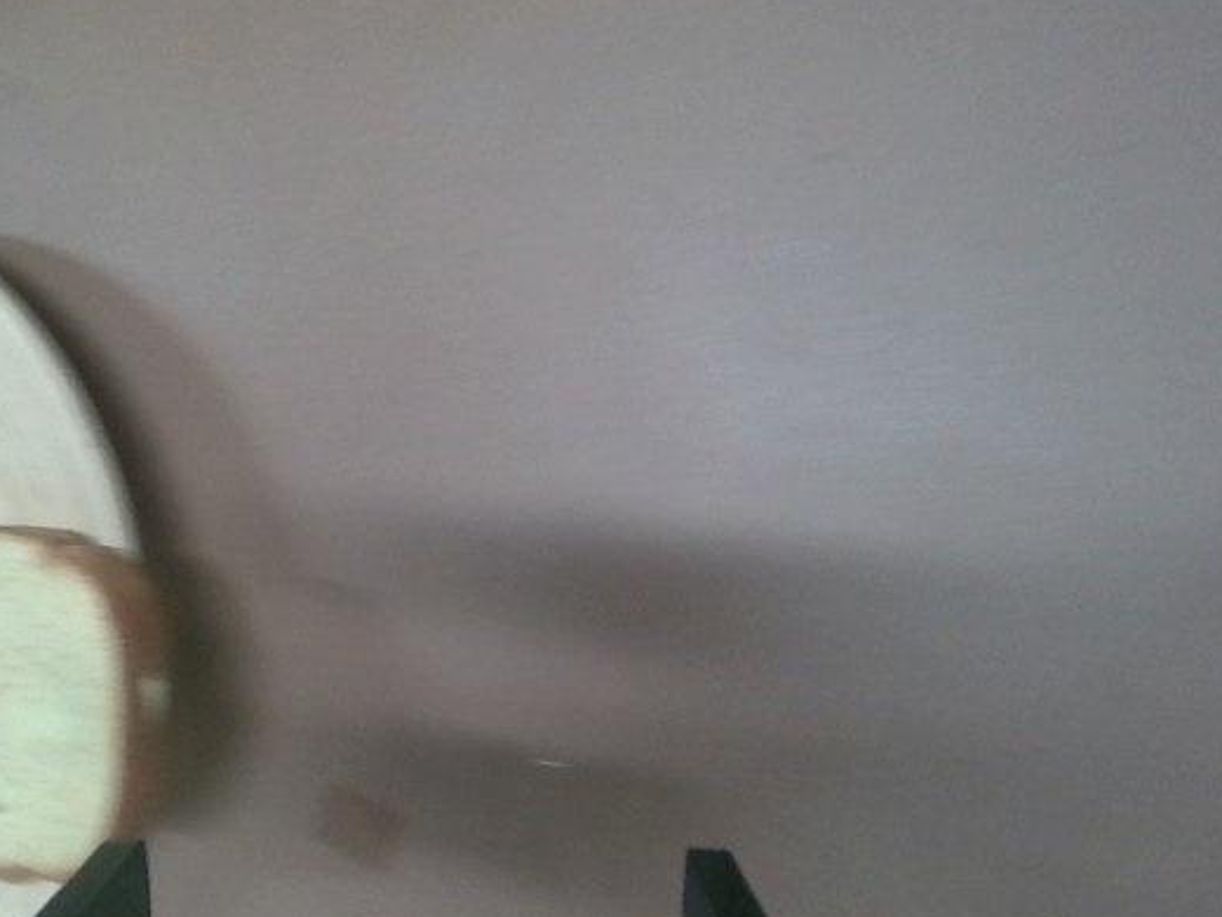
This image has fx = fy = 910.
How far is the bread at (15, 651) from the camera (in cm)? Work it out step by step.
True size: about 11.1 cm
Edge pixels: (15, 527), (15, 878)
Apparent size = 878 - 527 = 351 px
Distance from the camera = focal length * true size / apparent size = 910 * 11.1 / 351 = 28.8 cm
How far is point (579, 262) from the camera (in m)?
0.285
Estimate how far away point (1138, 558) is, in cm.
25.2
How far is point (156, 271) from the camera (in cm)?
32.0
